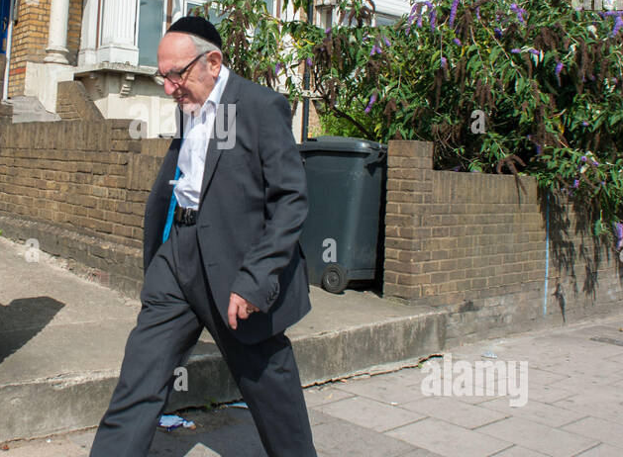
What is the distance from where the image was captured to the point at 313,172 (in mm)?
6587

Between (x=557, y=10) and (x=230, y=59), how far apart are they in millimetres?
3464

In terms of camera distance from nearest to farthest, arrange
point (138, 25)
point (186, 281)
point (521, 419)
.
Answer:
1. point (186, 281)
2. point (521, 419)
3. point (138, 25)

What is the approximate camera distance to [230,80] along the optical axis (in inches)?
119

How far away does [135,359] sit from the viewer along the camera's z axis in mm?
2803

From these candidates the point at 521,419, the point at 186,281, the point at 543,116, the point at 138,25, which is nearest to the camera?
the point at 186,281

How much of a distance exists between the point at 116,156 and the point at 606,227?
17.6 feet

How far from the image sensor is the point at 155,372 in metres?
2.80

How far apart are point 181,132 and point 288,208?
25.2 inches

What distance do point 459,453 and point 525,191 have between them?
4.06 metres

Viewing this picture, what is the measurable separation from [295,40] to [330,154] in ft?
8.61

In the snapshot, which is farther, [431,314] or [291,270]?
[431,314]

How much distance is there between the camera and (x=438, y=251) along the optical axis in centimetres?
646

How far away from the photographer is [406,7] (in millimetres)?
17259

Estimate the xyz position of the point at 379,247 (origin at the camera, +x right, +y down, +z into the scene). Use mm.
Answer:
(560, 155, 6706)

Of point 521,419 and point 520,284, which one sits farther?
point 520,284

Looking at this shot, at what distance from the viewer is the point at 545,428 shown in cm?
457

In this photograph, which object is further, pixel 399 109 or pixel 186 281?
pixel 399 109

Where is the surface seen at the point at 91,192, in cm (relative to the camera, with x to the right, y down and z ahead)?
(-192, -31, 641)

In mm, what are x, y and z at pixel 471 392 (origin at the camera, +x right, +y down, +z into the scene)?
(1009, 1051, 5268)

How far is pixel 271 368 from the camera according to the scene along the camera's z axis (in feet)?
9.86

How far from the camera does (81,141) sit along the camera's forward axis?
21.4ft

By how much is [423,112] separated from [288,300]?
16.9 feet
